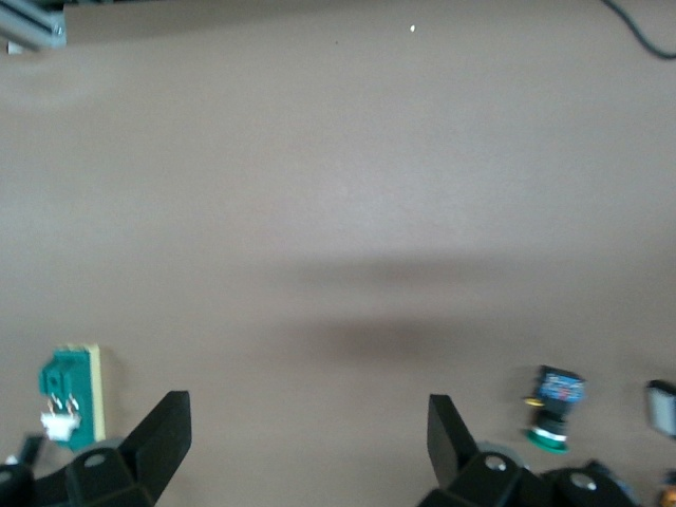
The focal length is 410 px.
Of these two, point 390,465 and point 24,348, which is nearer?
point 390,465

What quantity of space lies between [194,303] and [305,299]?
133 millimetres

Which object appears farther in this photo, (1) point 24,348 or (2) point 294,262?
(1) point 24,348

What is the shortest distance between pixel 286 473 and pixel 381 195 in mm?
340

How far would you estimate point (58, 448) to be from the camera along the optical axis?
1.687 ft

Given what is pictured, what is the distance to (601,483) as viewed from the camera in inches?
3.71

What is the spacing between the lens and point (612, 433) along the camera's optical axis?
421 mm

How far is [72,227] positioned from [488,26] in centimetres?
52.2

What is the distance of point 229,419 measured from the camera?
1.583 feet

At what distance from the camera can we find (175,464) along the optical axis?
5.38 inches

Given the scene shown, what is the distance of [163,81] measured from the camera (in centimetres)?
46.3

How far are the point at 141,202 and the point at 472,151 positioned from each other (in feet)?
1.240

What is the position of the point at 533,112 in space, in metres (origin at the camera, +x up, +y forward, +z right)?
(0.144, 0.409, 0.195)

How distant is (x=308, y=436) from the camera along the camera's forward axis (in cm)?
47.0

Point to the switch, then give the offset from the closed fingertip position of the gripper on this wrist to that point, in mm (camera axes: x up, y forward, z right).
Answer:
(69, 394), offset (-100, 300, -300)

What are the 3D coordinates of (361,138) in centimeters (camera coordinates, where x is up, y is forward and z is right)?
(12.4, 43.6, 2.3)

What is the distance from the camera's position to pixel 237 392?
479 millimetres

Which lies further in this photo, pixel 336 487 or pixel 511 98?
pixel 336 487
